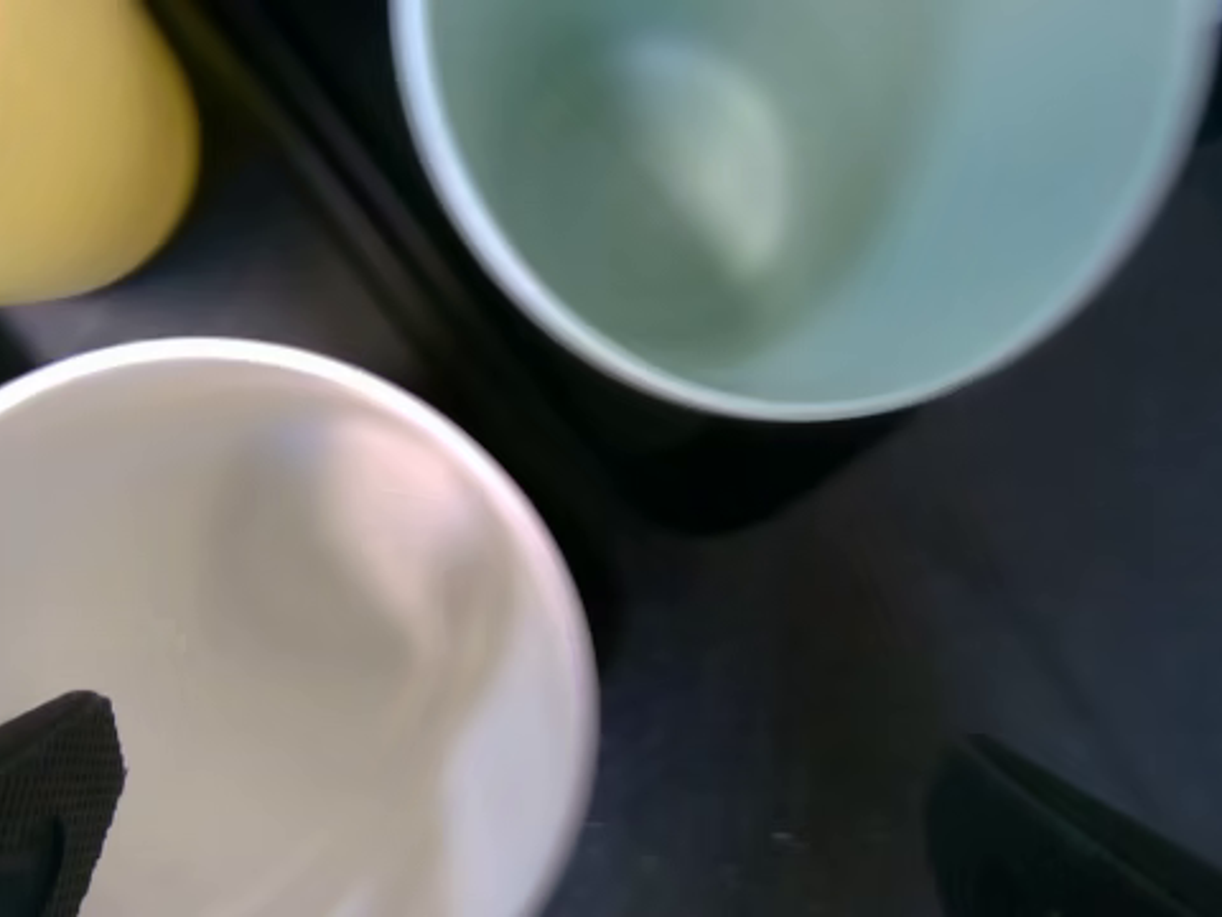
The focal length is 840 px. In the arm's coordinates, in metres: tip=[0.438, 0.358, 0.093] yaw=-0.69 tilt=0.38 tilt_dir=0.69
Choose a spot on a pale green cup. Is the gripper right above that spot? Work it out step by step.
Pale green cup: at (805, 179)
Spot straight below the gripper: (501, 604)
Gap right in the picture ≈ 0.055 m
Gap up in the picture ≈ 0.081 m
Picture right, in the arm's axes = (cos(yaw), sin(yaw)) = (cos(-0.69), sin(-0.69)) = (0.771, -0.637)
Picture up, in the arm's axes = (-sin(yaw), cos(yaw)) = (0.637, 0.771)
Move = gap right × picture right + gap up × picture up = 0.055 × (0.771, -0.637) + 0.081 × (0.637, 0.771) = (0.094, 0.027) m
Goal = tip + move = (0.438, 0.358) + (0.094, 0.027) = (0.532, 0.385) m
Distance to move = √(0.094² + 0.027²) = 0.098 m
Lined up (within 0.02 m)? 0.098 ≥ 0.02, so no
